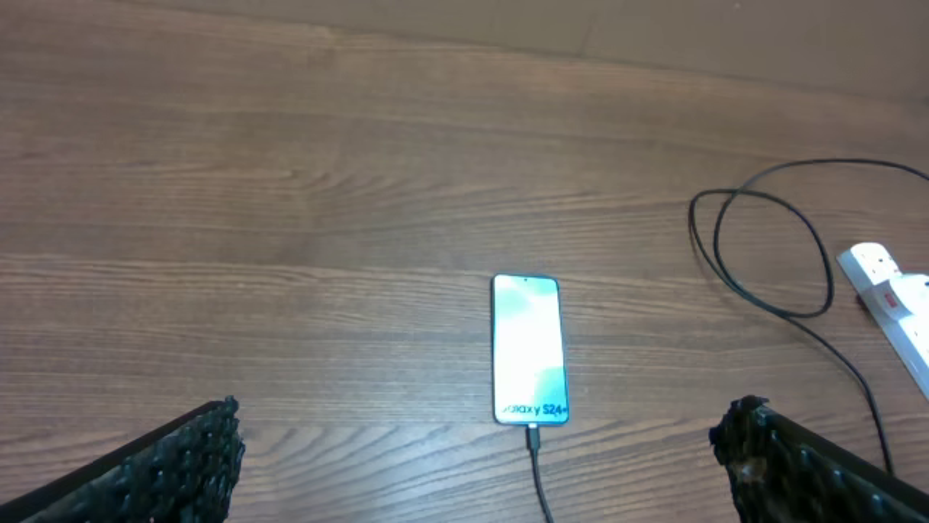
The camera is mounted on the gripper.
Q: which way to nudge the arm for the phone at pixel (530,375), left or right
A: Right
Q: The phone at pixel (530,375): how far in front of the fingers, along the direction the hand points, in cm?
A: About 31.0 cm
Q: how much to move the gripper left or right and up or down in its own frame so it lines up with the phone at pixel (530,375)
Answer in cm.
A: Right 6.6 cm; down 24.2 cm
